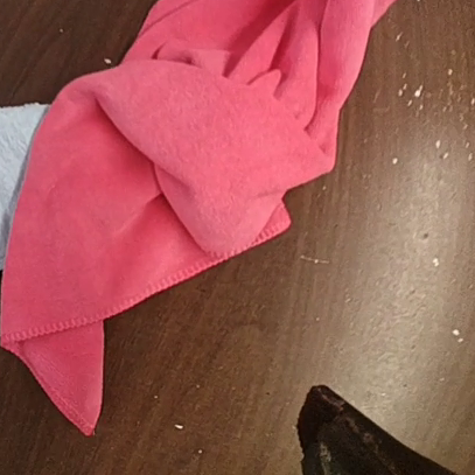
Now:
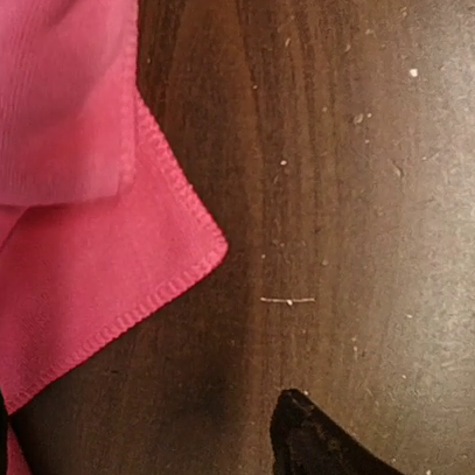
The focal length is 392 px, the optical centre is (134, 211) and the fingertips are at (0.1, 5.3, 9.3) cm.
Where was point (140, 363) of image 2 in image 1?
[222, 286]
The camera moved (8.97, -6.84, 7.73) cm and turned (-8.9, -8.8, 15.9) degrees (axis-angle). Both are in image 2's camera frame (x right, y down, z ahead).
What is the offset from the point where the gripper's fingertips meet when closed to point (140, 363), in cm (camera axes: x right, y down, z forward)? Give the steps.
Same point in image 1: (222, 286)
Lens distortion: small
Corrected for the turn = (222, 286) rotated by (8.9, 8.8, -15.9) degrees = (295, 191)
Parallax in y = 191 - 363 = -172 px
Pixels from centre = 191 - 211 = -20 px
Depth = (focal length * move down - pixels from centre * move ahead) / parallax = (392 * (-6.84) - (-20) * 7.73) / (-172) = (-2681.28 - (-154.6)) / (-172) = -2526.68 / (-172) = 14.7 cm
Right of the camera ~ 0.2 cm
Down from the camera ~ 6.0 cm
From the fingertips = (right, down, depth) - fingertips = (0.2, 6.0, 14.7) - (0.1, 5.3, 9.3) = (0.1, 0.7, 5.4) cm
Between the fingers? no
